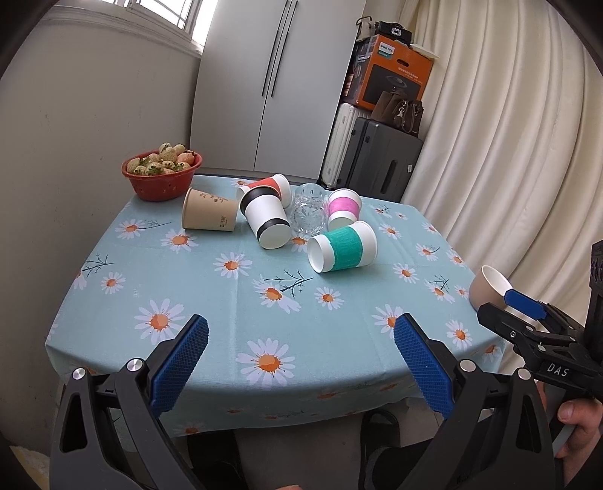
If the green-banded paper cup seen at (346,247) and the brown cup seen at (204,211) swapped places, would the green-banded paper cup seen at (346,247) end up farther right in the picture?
No

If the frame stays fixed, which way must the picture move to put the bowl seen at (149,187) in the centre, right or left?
Right

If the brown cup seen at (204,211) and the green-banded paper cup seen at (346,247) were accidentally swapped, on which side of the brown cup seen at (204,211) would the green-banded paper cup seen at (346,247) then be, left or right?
Left

